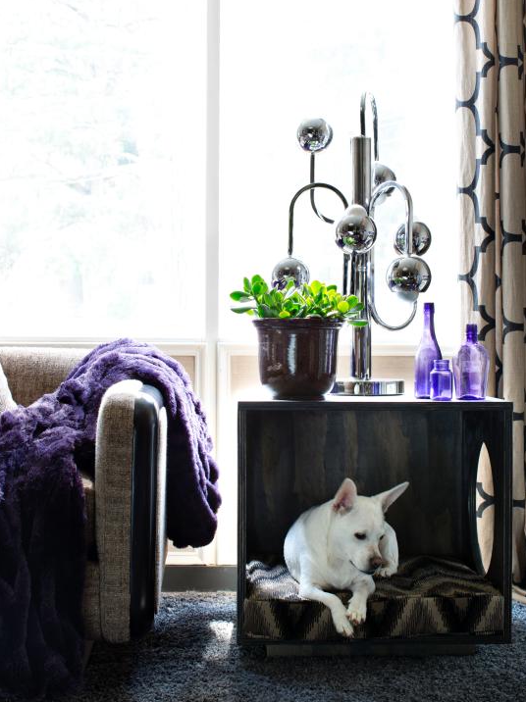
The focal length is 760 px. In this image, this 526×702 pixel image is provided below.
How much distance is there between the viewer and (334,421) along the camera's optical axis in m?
2.08

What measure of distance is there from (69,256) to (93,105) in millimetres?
516

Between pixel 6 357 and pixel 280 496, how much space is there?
883mm

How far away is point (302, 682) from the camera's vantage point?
1572 millimetres

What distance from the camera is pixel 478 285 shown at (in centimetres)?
229

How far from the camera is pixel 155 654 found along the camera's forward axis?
172 cm

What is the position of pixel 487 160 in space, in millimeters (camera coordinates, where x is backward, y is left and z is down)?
(-2280, -676, -575)

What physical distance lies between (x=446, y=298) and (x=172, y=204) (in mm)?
992

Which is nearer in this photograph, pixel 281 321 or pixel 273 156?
pixel 281 321

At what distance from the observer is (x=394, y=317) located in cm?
263

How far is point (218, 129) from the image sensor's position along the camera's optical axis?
2.46m

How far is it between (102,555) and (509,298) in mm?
1403

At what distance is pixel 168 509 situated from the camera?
1806 millimetres

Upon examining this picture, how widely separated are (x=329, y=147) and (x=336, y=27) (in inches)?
15.5

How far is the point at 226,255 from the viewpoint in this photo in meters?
2.57

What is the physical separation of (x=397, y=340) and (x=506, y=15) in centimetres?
104

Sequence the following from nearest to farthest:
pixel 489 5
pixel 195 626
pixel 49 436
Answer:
pixel 49 436 → pixel 195 626 → pixel 489 5

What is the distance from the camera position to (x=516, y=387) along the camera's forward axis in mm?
2229

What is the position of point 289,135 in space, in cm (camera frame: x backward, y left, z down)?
(-258, -9, -73)

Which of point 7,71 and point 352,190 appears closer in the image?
point 352,190

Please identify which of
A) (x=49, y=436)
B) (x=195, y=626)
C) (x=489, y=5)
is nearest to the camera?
(x=49, y=436)

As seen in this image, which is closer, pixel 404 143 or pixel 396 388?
pixel 396 388

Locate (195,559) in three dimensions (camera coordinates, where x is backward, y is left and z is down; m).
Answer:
(-2.46, 0.22, 0.68)
